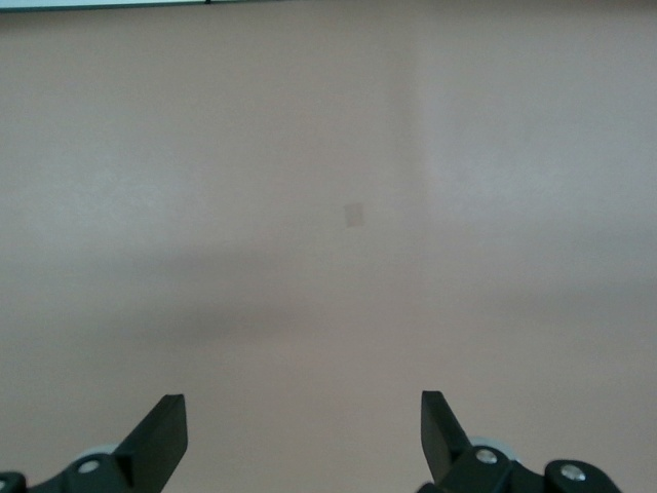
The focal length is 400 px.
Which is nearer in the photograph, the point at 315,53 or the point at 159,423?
the point at 159,423

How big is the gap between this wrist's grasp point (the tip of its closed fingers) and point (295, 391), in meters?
0.42

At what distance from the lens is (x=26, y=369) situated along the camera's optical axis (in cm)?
56.0

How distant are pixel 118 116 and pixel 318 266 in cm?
33.1

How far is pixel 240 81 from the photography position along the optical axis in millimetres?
513

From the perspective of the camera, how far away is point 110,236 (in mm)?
538

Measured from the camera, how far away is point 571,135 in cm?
51.1

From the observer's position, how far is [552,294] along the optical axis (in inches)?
21.04

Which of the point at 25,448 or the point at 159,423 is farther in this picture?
the point at 25,448

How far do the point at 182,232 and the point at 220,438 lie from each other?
0.30 meters

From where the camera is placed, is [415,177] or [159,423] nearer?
[159,423]

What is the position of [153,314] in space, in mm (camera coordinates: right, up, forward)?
(-247, -88, 548)

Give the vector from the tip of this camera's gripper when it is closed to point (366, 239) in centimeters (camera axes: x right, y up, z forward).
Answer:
(5.7, 7.7, 36.8)

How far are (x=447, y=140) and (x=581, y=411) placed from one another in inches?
16.52

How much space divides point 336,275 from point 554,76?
38.0 cm

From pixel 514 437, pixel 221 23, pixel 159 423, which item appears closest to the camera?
pixel 159 423

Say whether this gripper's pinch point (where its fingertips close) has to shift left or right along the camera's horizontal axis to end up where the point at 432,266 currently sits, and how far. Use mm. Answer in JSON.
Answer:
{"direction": "right", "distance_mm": 146}

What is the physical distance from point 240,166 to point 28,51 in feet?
1.02

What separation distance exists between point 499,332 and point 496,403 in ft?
0.33

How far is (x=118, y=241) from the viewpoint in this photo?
53.9 cm

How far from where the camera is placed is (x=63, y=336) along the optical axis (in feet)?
1.82

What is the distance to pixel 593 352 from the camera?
54.2 centimetres

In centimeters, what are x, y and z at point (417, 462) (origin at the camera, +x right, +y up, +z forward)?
(12.2, -30.1, 56.2)

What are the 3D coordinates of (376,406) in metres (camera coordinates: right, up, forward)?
(0.062, -0.217, 0.556)

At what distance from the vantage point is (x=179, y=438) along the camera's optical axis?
0.474 ft

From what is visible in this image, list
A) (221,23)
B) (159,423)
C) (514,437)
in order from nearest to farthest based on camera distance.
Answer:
1. (159,423)
2. (221,23)
3. (514,437)

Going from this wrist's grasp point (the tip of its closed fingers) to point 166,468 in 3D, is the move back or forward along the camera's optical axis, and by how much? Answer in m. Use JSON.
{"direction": "back", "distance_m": 0.032}
